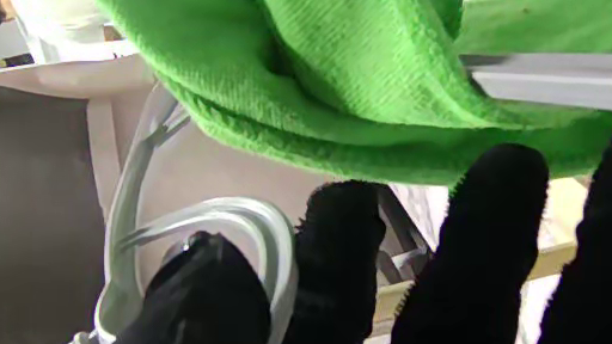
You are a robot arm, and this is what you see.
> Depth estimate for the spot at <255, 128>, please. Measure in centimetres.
~15.2 centimetres
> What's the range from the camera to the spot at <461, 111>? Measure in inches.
~5.3 inches
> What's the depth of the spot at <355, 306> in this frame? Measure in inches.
~5.5 inches
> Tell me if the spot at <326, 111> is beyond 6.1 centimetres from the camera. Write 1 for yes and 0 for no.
1
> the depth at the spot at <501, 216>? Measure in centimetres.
~13.1 centimetres
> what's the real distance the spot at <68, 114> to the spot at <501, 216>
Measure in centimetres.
~81.5 centimetres
